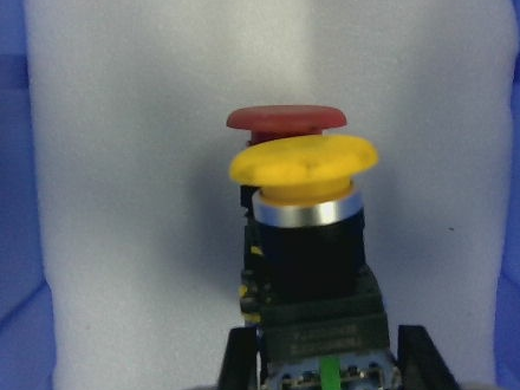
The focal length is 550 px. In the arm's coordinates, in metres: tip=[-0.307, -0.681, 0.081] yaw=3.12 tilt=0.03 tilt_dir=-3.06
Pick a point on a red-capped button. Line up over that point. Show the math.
Red-capped button: at (274, 121)
Going straight down, the gripper lands at: (327, 361)
Error right in the image ~ -0.015 m
Error up in the image ~ 0.070 m
Image right, in the arm's axes = (cos(yaw), sin(yaw)) = (cos(3.12), sin(3.12)) = (-1.000, 0.022)
Image up, in the arm's axes = (-sin(yaw), cos(yaw)) = (-0.022, -1.000)
Move = error right * image right + error up * image up = -0.015 * (-1.000, 0.022) + 0.070 * (-0.022, -1.000) = (0.013, -0.070) m
New position = tip + move = (-0.307, -0.681) + (0.013, -0.070) = (-0.294, -0.751) m
Length of the move = sqrt(0.013**2 + (-0.070)**2) = 0.071 m
Lined up before moving (within 0.02 m)? 0.071 >= 0.02, so no
